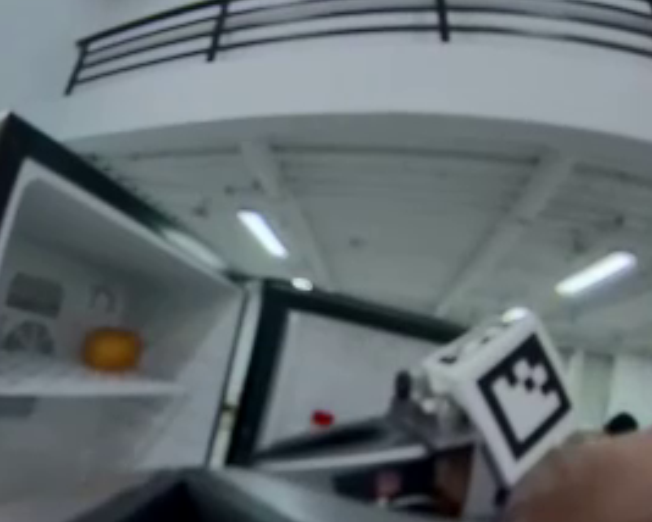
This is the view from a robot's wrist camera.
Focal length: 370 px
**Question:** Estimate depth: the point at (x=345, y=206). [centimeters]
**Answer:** About 349.9 centimeters.

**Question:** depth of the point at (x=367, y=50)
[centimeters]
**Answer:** About 201.6 centimeters.

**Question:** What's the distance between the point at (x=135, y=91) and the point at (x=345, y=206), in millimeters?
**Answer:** About 2046 millimeters.

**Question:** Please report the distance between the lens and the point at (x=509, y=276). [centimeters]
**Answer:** About 441.3 centimeters.

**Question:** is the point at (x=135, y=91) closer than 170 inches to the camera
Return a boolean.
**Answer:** True

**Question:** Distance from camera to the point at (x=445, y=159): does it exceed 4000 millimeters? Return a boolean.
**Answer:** False

